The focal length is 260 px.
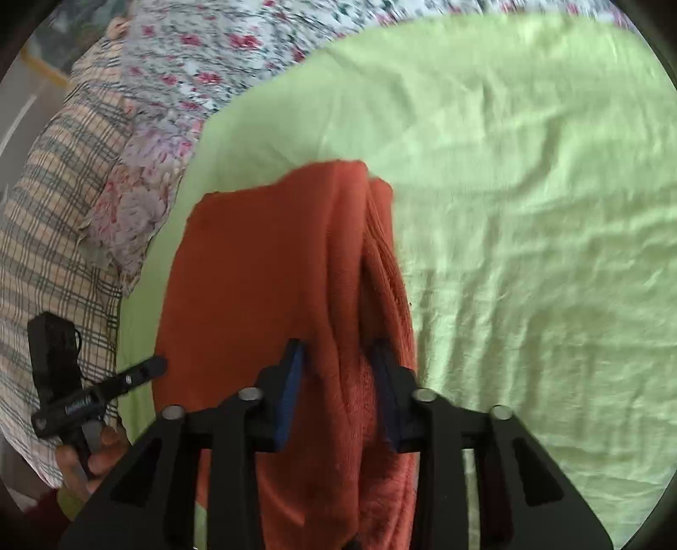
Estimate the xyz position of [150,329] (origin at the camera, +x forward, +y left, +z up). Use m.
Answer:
(0.354, 0.315, -0.086)

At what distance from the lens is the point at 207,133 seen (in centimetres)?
41.0

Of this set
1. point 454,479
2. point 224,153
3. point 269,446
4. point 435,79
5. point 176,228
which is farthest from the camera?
point 176,228

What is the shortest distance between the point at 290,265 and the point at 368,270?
47 millimetres

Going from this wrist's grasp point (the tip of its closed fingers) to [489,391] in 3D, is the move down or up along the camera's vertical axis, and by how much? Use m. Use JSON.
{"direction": "down", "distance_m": 0.021}

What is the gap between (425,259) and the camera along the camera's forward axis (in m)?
0.154

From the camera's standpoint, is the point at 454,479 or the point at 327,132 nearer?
the point at 454,479

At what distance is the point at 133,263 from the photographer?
48.3 centimetres

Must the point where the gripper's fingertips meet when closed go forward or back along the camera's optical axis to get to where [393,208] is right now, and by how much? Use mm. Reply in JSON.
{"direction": "forward", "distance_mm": 44}

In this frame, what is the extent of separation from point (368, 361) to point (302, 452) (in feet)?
0.198

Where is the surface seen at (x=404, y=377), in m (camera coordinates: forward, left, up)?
(0.090, -0.025, -0.036)

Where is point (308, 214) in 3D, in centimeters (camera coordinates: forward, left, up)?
(14.9, 1.6, 3.8)

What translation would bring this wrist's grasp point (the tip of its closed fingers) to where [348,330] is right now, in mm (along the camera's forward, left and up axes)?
(-12, -4, 13)

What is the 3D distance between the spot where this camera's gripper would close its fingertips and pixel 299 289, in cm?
3.8

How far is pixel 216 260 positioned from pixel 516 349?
215 mm

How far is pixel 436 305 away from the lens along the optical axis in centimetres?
14.3

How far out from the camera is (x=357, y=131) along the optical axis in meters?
0.196

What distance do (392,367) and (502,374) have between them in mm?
66

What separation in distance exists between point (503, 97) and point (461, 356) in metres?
0.185

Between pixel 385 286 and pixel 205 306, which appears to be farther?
pixel 205 306

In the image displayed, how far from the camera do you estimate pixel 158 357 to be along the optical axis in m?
0.177

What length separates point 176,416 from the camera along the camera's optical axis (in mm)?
64

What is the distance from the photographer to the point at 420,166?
0.166 m

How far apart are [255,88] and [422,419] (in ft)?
1.513

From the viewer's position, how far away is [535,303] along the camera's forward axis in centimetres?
10.7

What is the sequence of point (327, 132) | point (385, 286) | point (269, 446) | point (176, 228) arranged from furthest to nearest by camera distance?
1. point (176, 228)
2. point (327, 132)
3. point (385, 286)
4. point (269, 446)

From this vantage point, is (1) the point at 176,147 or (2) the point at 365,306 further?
(1) the point at 176,147
